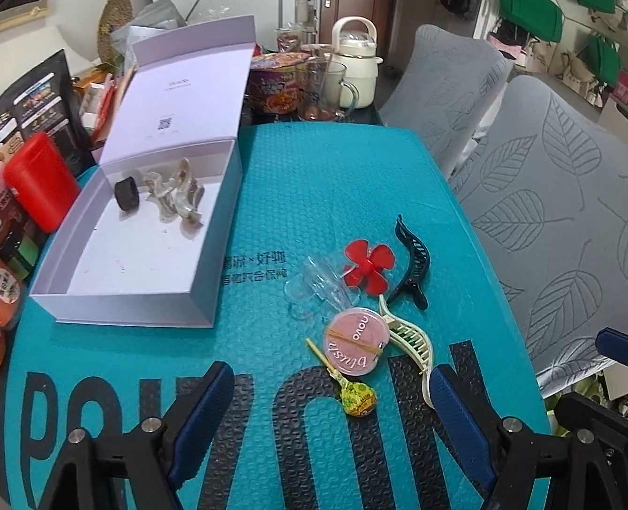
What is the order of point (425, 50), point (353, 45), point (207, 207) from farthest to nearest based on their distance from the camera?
1. point (425, 50)
2. point (353, 45)
3. point (207, 207)

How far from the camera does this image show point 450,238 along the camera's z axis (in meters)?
0.306

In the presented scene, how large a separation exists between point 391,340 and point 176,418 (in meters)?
0.196

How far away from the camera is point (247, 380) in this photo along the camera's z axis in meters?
0.215

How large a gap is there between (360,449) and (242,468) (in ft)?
0.307

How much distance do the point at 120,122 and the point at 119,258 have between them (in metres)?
0.231

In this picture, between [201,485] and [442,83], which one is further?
[442,83]

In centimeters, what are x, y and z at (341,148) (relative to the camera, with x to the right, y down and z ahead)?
(3.9, -15.8, 40.2)

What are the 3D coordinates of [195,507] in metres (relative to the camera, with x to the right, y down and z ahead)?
(-0.097, 0.191, 0.143)

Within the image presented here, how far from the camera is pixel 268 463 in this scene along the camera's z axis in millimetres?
173

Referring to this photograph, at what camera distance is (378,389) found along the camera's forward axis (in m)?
0.212

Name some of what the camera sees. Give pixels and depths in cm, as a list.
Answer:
- round pink compact (354, 342): 21.8 cm

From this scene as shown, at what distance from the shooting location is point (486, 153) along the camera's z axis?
0.399 metres

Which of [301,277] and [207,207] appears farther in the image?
[207,207]

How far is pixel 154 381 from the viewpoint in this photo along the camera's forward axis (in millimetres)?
209

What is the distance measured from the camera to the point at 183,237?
306 millimetres

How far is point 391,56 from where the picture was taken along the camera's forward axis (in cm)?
295.7

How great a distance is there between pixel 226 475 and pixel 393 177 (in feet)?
1.247
